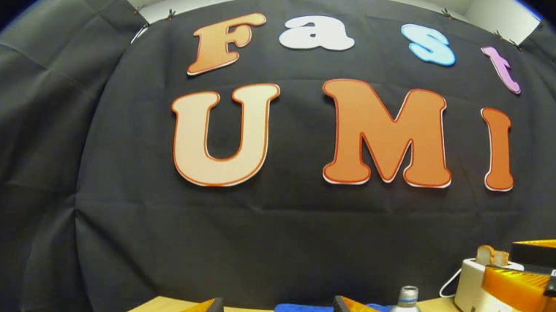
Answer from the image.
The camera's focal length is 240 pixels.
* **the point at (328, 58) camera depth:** 66 cm
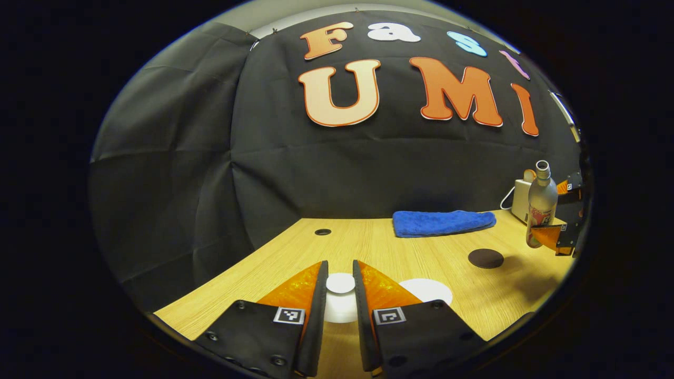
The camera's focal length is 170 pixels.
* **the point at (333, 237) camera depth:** 53 cm
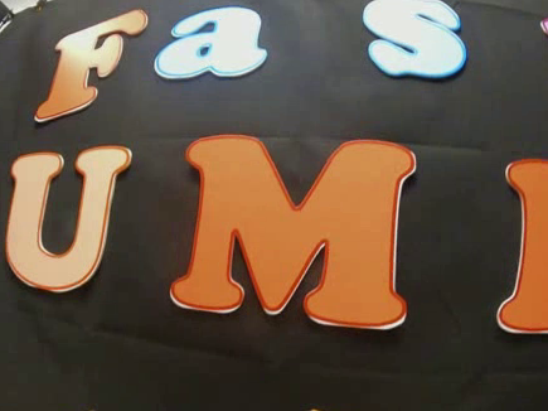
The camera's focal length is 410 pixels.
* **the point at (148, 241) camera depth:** 51 cm
